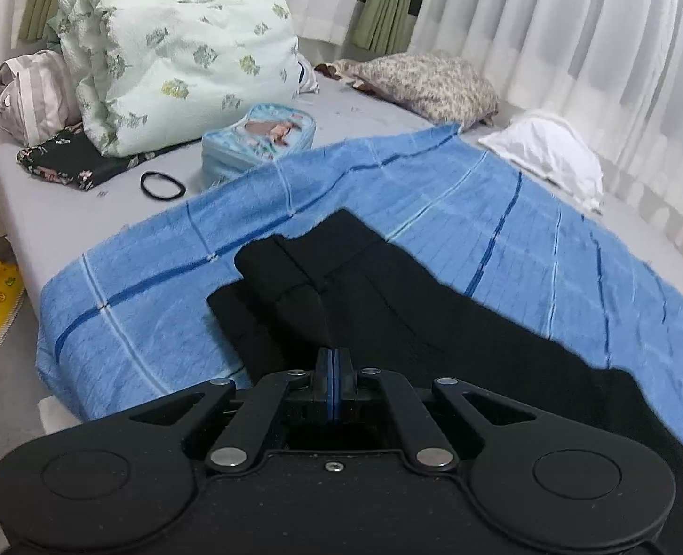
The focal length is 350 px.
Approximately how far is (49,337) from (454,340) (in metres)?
0.31

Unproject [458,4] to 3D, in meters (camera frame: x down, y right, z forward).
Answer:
(-1.323, 0.580, 1.267)

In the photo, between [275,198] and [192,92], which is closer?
[275,198]

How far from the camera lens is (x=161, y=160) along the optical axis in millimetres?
418

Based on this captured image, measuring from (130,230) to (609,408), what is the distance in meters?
0.47

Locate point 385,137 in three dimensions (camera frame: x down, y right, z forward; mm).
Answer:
(-246, 78, 587)

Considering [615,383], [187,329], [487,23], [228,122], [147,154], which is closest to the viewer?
[187,329]

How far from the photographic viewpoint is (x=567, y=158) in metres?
0.91

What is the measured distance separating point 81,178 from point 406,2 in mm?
1725

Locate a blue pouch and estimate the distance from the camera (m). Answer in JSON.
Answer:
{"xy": [260, 138], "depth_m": 0.397}

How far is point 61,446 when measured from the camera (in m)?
0.05

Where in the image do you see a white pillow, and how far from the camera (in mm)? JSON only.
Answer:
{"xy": [546, 151], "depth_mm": 915}

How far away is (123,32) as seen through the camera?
32.0cm

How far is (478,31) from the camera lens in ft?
4.25

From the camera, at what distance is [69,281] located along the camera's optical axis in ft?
0.74

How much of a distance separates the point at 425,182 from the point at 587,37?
1424mm

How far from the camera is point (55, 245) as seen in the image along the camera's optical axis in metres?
0.26

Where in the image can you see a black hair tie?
(162, 185)

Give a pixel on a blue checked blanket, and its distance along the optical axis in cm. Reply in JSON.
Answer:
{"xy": [476, 208], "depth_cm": 52.9}

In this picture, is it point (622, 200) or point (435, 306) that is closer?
point (435, 306)

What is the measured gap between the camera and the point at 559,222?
0.60 m
